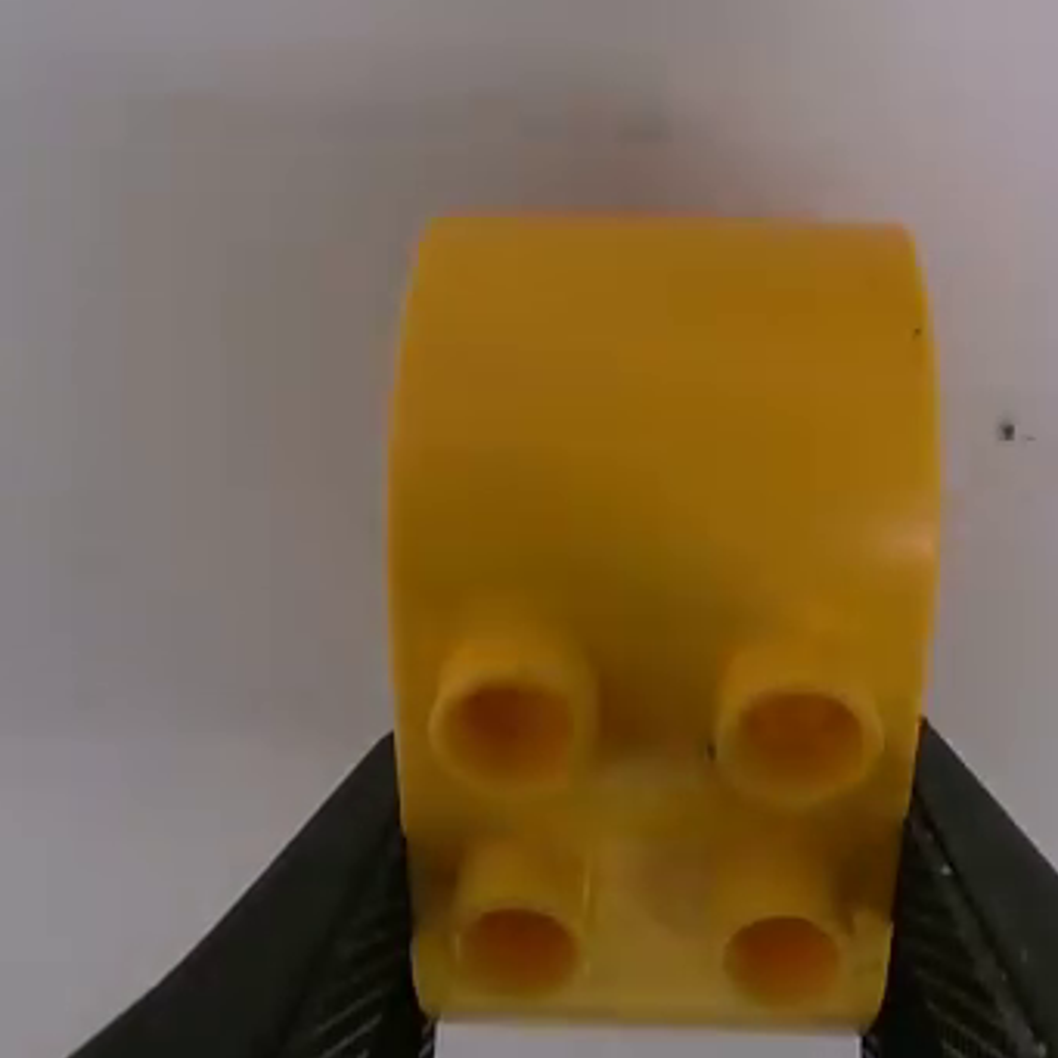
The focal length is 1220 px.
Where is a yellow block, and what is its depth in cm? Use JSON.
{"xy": [668, 479], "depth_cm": 6.3}
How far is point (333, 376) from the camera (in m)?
0.10
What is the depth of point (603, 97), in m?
0.09
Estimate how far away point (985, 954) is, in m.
0.06
